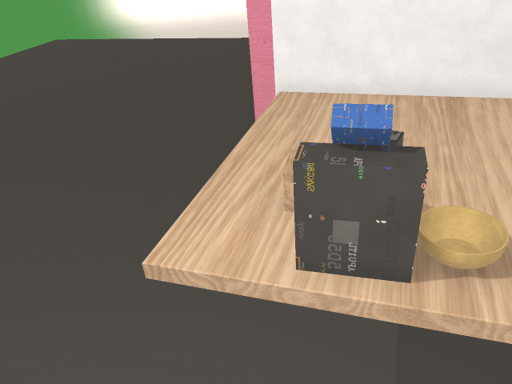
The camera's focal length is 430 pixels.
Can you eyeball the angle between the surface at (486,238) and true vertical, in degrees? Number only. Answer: 37
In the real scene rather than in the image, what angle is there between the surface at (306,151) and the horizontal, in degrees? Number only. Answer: 0
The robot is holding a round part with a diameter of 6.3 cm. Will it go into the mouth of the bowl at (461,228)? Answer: Yes
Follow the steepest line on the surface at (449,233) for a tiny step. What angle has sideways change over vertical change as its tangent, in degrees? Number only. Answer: 50
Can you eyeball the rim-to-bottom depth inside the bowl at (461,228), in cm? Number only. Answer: 3.7
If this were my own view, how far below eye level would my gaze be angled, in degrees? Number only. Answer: 31
